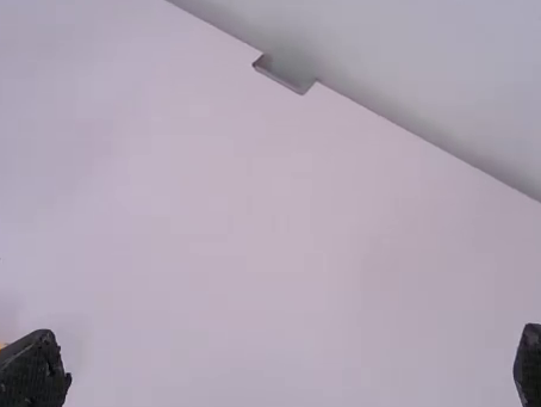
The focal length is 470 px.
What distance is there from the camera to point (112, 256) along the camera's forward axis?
0.34 m

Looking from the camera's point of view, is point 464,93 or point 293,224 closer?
point 293,224

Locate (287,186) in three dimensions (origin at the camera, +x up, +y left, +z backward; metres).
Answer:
(0.015, -0.015, -0.405)

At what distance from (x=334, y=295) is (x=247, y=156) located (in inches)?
5.65

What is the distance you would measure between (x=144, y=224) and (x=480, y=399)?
0.899ft

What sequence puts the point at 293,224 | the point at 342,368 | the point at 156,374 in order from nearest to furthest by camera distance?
the point at 156,374 < the point at 342,368 < the point at 293,224

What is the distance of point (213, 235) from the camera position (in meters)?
0.36

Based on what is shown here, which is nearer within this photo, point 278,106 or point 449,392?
point 449,392

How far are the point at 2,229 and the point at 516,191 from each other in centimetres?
45.0

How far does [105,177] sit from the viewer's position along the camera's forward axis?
14.81 inches

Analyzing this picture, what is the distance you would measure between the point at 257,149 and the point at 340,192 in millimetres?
83

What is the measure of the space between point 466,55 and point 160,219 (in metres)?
0.30

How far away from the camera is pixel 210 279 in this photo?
0.34 m

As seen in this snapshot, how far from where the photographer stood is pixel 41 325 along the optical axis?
305 mm

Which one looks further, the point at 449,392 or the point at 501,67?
the point at 501,67

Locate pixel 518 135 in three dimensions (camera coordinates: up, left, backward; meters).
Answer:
(0.065, -0.237, -0.434)

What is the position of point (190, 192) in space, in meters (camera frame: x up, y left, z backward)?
(0.009, 0.065, -0.383)

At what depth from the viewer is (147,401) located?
292 mm

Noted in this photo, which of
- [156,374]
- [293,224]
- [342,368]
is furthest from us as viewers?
[293,224]

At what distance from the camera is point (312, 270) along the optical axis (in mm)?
363

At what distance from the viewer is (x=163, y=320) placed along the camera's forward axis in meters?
0.32

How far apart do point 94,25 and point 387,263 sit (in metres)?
0.37

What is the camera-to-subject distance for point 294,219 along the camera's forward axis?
38.7cm
